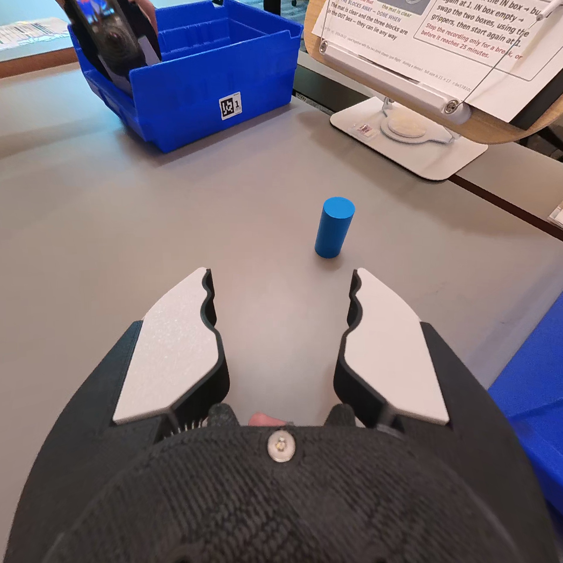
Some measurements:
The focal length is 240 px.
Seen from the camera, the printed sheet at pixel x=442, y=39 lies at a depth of 23.9 centimeters.
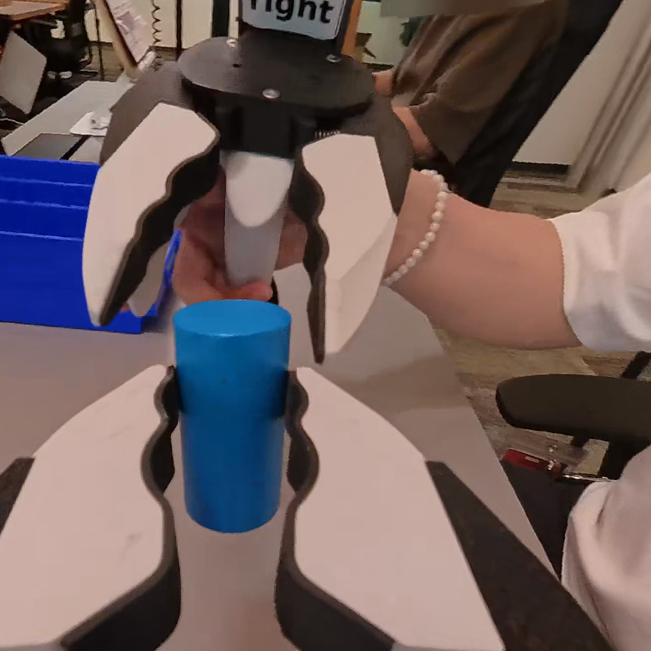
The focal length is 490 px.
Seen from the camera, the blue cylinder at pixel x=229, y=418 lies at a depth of 11.9 centimeters.
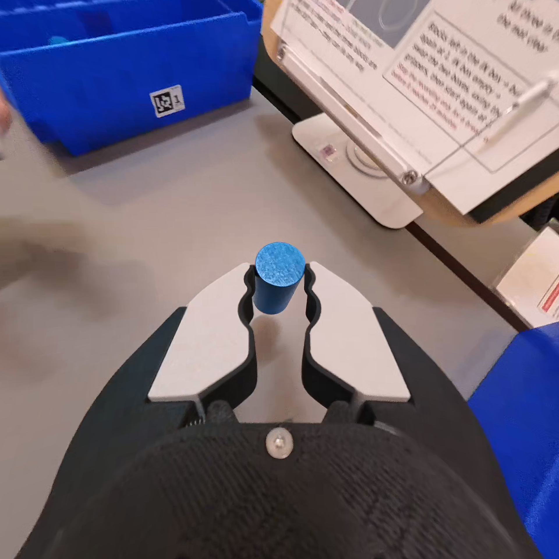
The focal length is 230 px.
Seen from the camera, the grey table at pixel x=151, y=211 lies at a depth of 26.8 centimeters.
